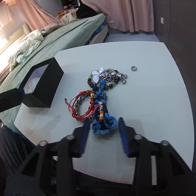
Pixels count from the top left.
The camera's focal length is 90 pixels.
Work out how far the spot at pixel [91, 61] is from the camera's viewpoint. 9.7 in
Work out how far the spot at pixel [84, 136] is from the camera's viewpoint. 3.3 in
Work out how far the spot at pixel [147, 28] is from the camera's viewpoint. 41.6 in
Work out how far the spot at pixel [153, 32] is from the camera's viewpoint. 43.9 in
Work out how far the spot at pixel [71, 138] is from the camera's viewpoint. 3.0 in
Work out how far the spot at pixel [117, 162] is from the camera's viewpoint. 4.0 in
